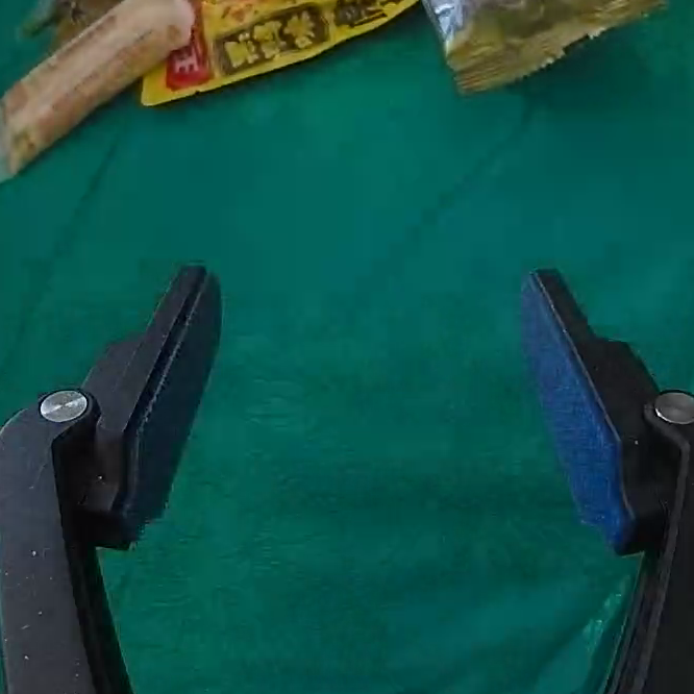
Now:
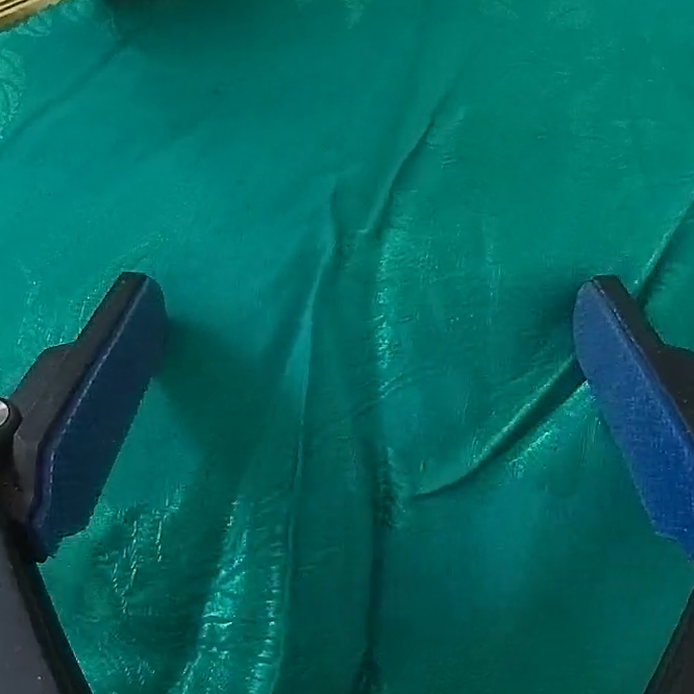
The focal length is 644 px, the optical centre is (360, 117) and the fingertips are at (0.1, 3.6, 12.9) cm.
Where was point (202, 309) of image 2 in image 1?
[631, 317]
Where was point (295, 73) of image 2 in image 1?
[669, 129]
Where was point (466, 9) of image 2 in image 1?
out of view
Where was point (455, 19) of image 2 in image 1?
out of view
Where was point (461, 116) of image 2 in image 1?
out of view
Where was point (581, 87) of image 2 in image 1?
out of view
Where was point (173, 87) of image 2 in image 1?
[585, 142]
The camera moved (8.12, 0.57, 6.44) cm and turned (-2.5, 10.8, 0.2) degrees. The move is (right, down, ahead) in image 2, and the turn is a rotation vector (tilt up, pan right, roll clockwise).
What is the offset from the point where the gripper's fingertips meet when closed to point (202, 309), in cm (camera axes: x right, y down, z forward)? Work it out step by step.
Same point in image 1: (631, 317)
Lens distortion: too large to triangulate
Estimated depth ≈ 11.9 cm
Right of the camera ≈ -3.1 cm
Down from the camera ≈ 3.7 cm
From the fingertips = (right, down, depth) − fingertips = (-3.1, 3.7, 11.9) − (0.1, 3.6, 12.9) = (-3.2, 0.1, -1.0) cm
Between the fingers? maybe
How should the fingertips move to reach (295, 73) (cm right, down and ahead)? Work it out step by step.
Same point in image 1: (669, 129)
Lens distortion: too large to triangulate
Estimated depth ≈ 15.2 cm
Right of the camera = (x − centre x) × depth ÷ focal length = (295 − 360) × 15.2 ÷ 644 = -1.5 cm
Down from the camera = (y − centre y) × depth ÷ focal length = (73 − 117) × 15.2 ÷ 644 = -1.0 cm
From the fingertips = (right, down, depth) − fingertips = (-1.5, -1.0, 15.2) − (0.1, 3.6, 12.9) = (-1.6, -4.6, 2.3) cm
Between the fingers? no
